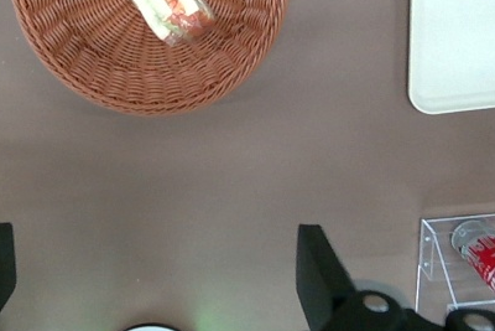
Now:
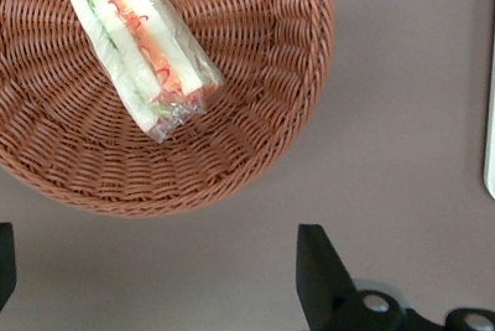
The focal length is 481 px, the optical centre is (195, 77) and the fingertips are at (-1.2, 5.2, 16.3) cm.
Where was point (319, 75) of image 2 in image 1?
[280, 10]
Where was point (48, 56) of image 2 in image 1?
[90, 2]
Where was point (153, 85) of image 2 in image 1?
[167, 10]
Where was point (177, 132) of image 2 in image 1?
[182, 56]
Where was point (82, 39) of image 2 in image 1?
out of view
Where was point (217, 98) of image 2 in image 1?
[210, 31]
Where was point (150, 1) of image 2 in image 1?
out of view
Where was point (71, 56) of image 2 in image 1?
[106, 1]
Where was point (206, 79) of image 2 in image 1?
[201, 8]
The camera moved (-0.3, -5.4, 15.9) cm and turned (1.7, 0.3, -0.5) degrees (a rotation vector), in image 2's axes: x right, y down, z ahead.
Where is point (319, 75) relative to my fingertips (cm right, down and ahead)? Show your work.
Same point in image 1: (280, 10)
Lens distortion: small
Corrected for the turn = (280, 10) rotated by (-1.7, -0.3, 0.5) degrees = (278, 25)
Parallax in y = 25 - 75 = -50 px
Pixels from centre = 25 - 77 = -52 px
Depth = (focal length × move down - pixels from centre × move ahead) / parallax = (481 × (-5.4) - (-52) × 15.9) / (-50) = (-2597.4 - (-826.8)) / (-50) = -1770.6 / (-50) = 35.4 cm
Right of the camera = (x - centre x) × depth / focal length = (319 - 195) × 35.4 / 481 = 9.1 cm
Down from the camera = (y - centre y) × depth / focal length = (75 - 77) × 35.4 / 481 = -0.1 cm
Offset = (right, down, depth) - fingertips = (9.1, -0.1, 35.4) - (-1.2, 5.2, 16.3) = (10.3, -5.3, 19.1) cm
Between the fingers? no
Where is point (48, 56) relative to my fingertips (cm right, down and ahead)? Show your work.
Same point in image 1: (90, 2)
Lens distortion: small
Corrected for the turn = (90, 2) rotated by (-1.7, -0.3, 0.5) degrees = (88, 16)
Parallax in x = 88 - 48 = 40 px
Pixels from centre = 88 - 195 = -107 px
Depth = (focal length × move right - pixels from centre × move ahead) / parallax = (481 × (-0.3) - (-107) × 15.9) / 40 = (-144.3 - (-1701.3)) / 40 = 1557 / 40 = 38.9 cm
Right of the camera = (x - centre x) × depth / focal length = (48 - 195) × 38.9 / 481 = -11.9 cm
Down from the camera = (y - centre y) × depth / focal length = (56 - 77) × 38.9 / 481 = -1.7 cm
Offset = (right, down, depth) - fingertips = (-11.9, -1.7, 38.9) - (-1.2, 5.2, 16.3) = (-10.7, -6.9, 22.6) cm
Between the fingers? no
